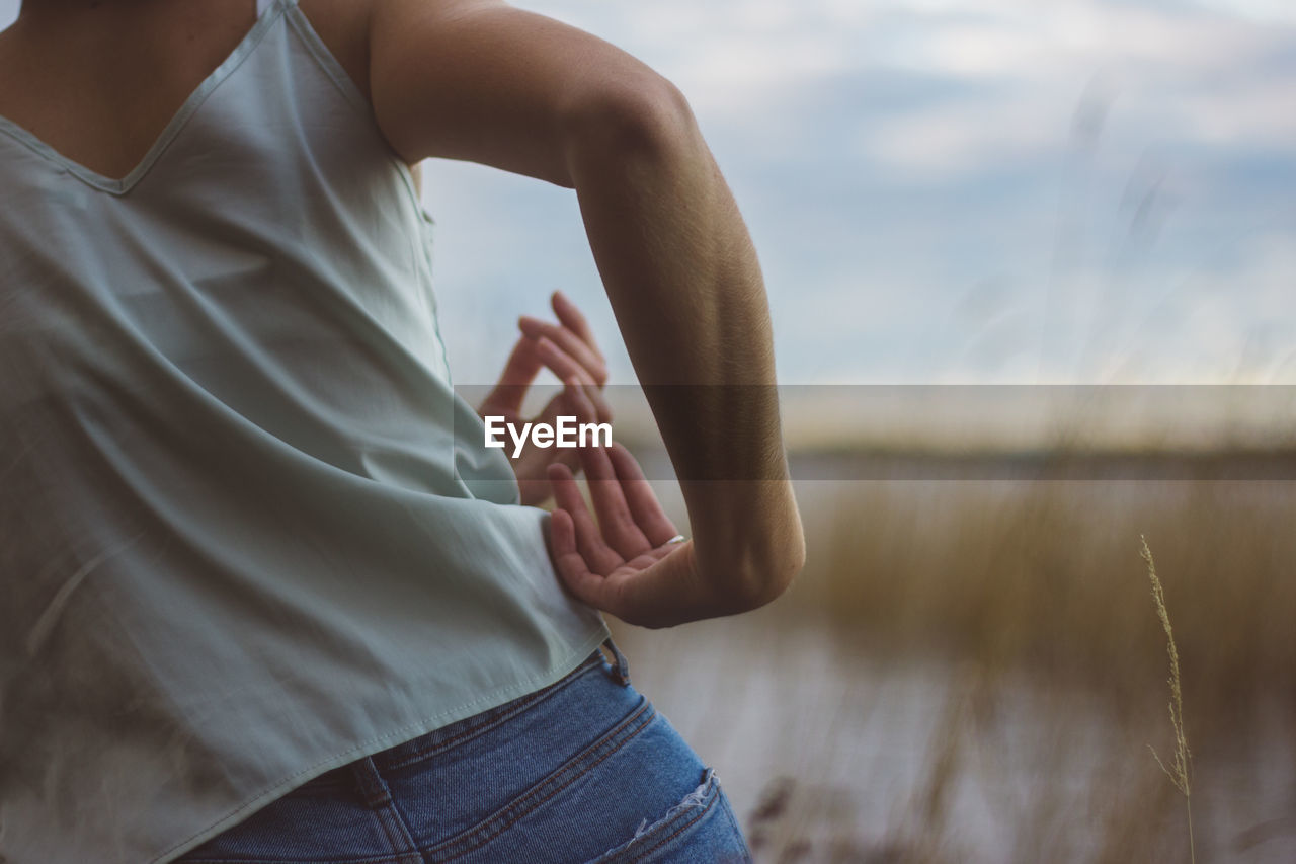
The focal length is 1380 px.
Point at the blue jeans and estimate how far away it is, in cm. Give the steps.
Position in the image: (510, 791)
Edge pixels: (180, 858), (709, 768)
Apparent span = sqrt((709 - 180)^2 + (858 - 768)^2) = 537 px
Actual span: about 31.0 cm
Depth = focal length * actual span / apparent span = 1380 * 31.0 / 537 = 79.7 cm
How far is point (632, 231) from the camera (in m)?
0.726
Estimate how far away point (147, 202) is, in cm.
79.8
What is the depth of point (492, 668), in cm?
81.8
